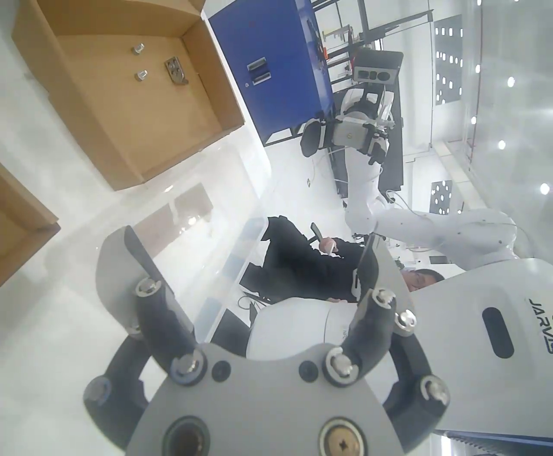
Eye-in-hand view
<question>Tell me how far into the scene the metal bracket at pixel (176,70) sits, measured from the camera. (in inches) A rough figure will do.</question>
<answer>About 15 inches.</answer>
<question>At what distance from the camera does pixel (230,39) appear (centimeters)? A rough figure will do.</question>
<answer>About 100 centimeters.</answer>
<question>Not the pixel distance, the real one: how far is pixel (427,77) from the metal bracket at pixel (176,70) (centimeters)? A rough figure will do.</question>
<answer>About 701 centimeters.</answer>
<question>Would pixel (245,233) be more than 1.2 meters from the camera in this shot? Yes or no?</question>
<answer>No.</answer>
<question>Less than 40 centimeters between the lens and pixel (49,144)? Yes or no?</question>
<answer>Yes.</answer>
